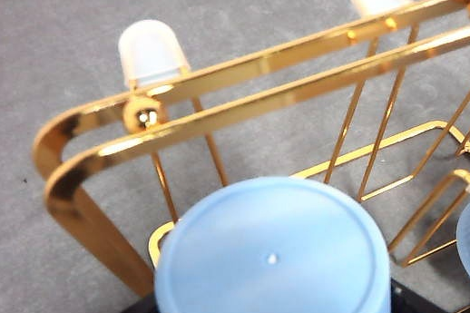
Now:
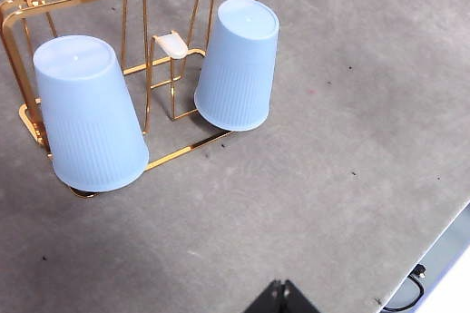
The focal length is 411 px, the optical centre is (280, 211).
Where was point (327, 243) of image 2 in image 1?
out of view
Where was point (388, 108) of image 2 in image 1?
out of view
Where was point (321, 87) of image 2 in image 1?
out of view
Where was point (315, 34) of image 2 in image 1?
out of view
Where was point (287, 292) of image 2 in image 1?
on the gripper
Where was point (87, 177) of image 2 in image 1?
out of view
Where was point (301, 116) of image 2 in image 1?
out of view
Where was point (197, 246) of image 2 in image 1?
out of view
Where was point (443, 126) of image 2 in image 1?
out of view
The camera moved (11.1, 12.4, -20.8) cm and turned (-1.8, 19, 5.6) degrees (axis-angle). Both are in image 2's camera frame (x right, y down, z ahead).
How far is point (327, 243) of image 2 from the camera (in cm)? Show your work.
In image 1: out of view, so can't triangulate
Depth by eye ≈ 46.1 cm
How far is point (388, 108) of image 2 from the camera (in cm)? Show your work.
In image 1: out of view, so can't triangulate
Depth by eye ≈ 59.1 cm
